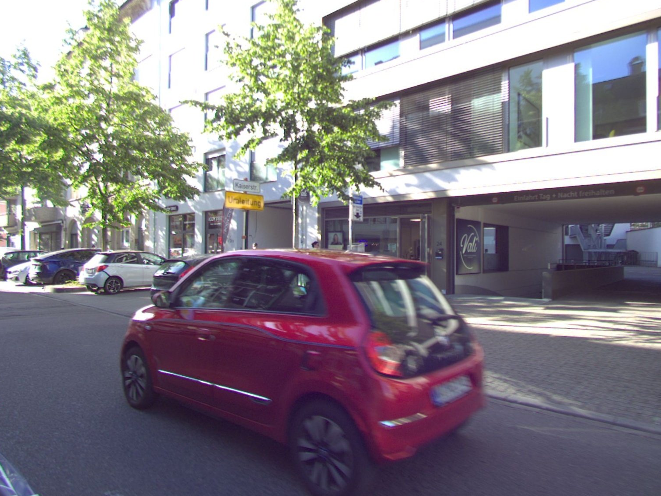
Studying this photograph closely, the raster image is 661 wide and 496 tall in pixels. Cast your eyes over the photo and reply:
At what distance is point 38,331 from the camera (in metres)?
8.63

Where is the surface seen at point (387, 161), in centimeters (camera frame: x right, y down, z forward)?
(197, -288, 1490)

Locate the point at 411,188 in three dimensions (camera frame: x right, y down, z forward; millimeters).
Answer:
(2570, -1838, 13719)

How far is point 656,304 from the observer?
9583mm

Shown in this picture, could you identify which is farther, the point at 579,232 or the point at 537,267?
the point at 579,232

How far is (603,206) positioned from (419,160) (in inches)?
272

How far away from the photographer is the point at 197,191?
19.6 meters

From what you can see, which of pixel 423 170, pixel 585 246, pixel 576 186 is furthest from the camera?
pixel 585 246

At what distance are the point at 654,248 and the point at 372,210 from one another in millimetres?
36103

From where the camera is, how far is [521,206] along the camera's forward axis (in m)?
15.0

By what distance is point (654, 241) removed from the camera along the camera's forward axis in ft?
126

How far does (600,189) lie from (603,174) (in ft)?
2.29

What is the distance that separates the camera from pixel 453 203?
1372 cm

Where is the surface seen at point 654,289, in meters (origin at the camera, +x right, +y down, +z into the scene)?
(11.43, 1.43, 15.16)

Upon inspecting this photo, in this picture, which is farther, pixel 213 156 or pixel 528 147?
pixel 213 156

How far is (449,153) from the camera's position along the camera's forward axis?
13.2 m

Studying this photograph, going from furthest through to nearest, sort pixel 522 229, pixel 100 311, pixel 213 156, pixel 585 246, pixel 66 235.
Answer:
1. pixel 585 246
2. pixel 66 235
3. pixel 213 156
4. pixel 522 229
5. pixel 100 311

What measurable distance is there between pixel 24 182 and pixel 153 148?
1235 cm

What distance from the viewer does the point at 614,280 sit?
61.6 ft

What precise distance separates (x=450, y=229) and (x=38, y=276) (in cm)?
1645

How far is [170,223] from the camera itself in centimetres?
2504

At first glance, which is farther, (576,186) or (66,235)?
(66,235)

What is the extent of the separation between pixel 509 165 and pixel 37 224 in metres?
42.5
